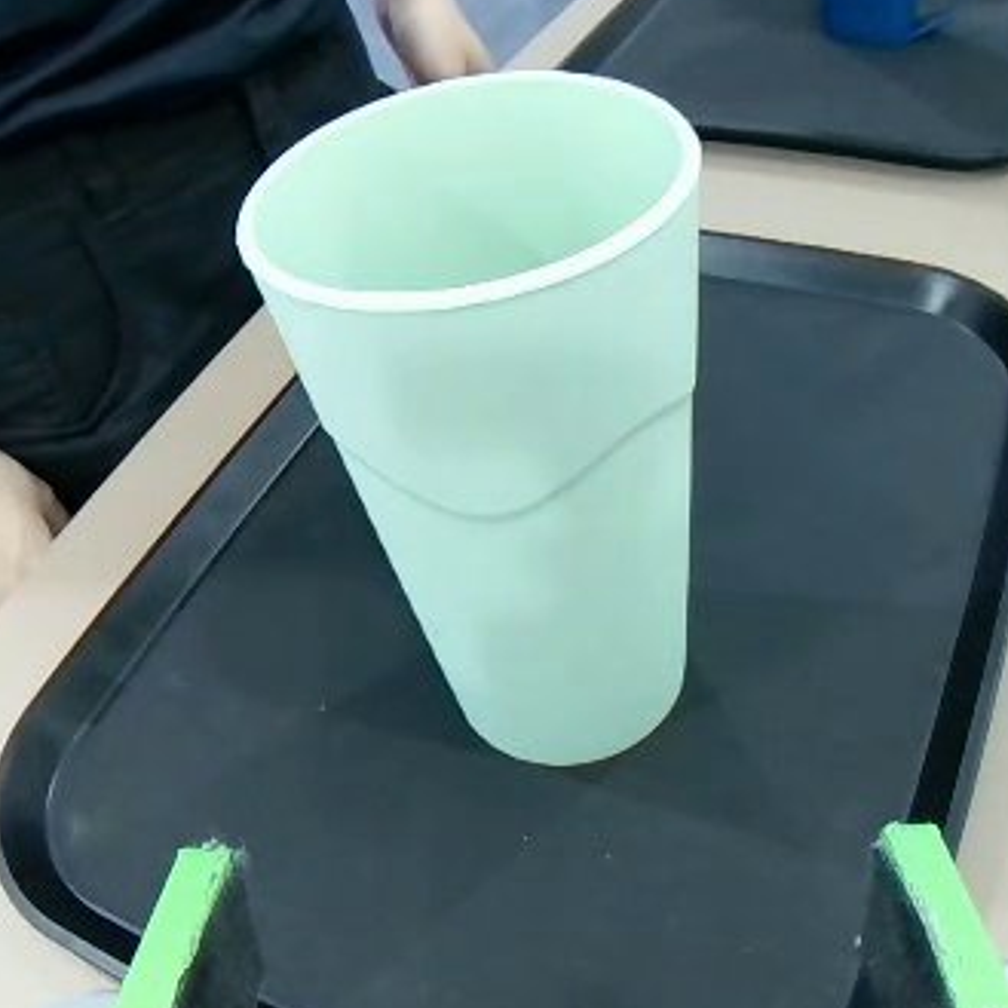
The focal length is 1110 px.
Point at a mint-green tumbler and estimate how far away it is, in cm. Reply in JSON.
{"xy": [525, 292], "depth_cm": 17.0}
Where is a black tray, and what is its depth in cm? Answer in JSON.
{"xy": [724, 35], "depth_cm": 59.0}
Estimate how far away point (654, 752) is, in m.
0.296
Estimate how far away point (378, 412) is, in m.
0.192
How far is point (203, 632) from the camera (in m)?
0.344
